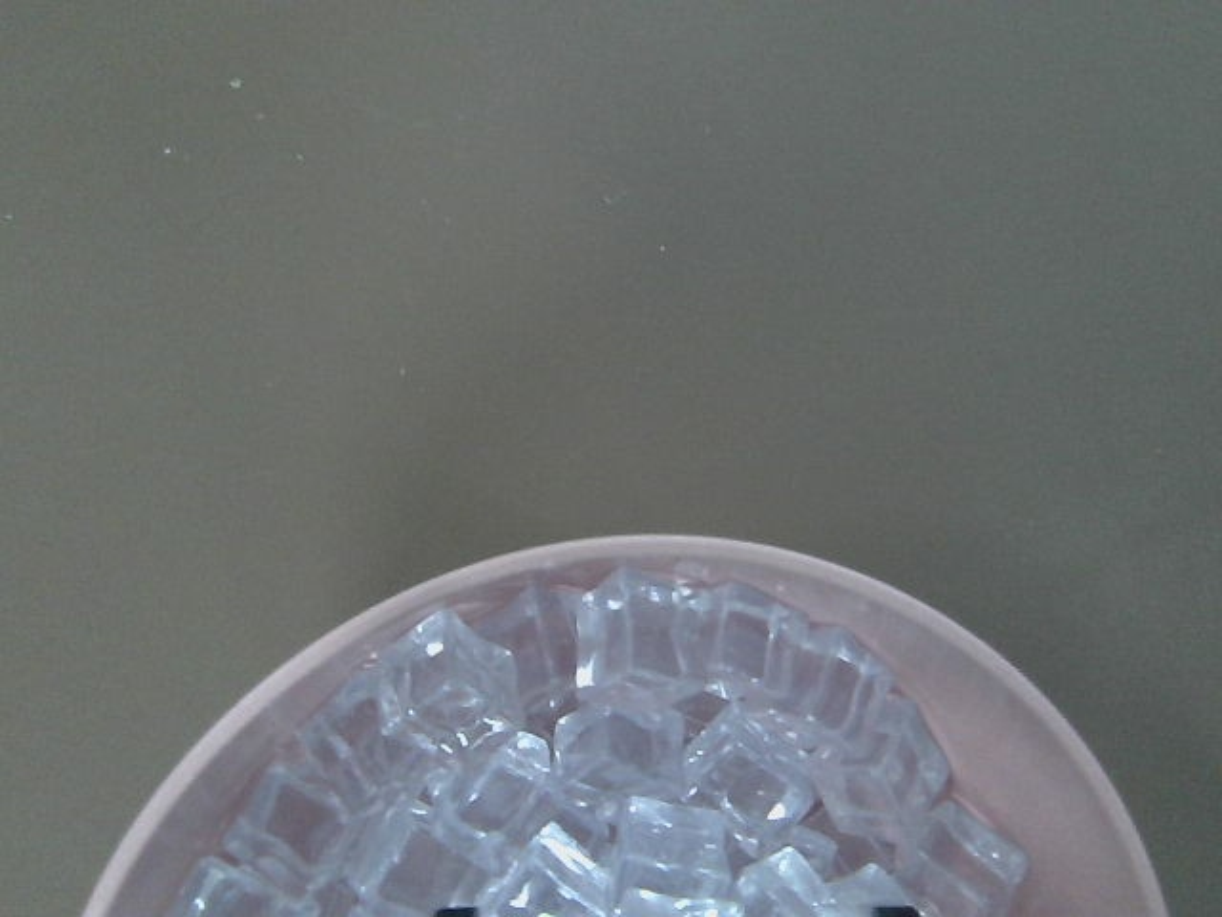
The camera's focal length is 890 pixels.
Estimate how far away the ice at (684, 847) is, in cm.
18.0
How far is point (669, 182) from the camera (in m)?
0.248
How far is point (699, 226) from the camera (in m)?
0.249
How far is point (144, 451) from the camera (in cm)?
23.1
